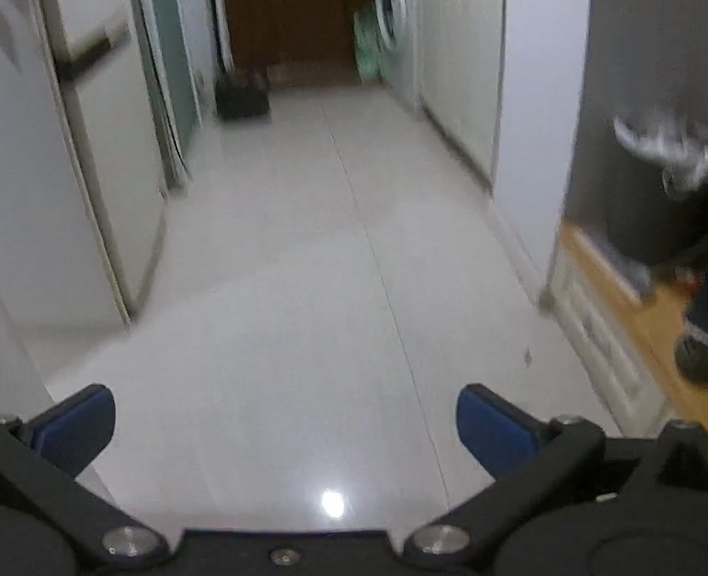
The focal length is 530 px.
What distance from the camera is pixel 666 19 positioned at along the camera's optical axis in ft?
2.816

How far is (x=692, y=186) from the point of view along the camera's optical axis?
0.862 meters

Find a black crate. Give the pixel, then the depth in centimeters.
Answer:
(242, 96), 232.4 centimeters

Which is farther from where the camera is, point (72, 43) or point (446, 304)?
point (446, 304)

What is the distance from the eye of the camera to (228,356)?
1.235 m

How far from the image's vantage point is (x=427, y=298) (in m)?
1.393

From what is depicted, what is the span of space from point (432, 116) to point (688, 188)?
5.317 feet

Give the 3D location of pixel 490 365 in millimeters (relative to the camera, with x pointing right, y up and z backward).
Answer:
(319, -180, -1203)

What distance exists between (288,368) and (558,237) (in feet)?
2.328

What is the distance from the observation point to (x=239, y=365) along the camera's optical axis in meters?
1.212

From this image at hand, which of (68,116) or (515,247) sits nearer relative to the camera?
(68,116)

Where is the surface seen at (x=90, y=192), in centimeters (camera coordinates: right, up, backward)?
(-59.7, 21.6, -108.8)

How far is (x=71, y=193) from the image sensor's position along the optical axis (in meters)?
1.034

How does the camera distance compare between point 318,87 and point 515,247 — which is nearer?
point 515,247

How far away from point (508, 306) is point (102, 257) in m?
1.028

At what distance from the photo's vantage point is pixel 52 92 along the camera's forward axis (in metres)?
0.892

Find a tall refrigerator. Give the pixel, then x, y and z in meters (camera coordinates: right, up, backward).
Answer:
(87, 50), at (-0.585, 0.532, -0.989)

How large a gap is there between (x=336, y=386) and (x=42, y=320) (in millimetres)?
795

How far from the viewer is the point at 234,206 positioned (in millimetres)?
1788
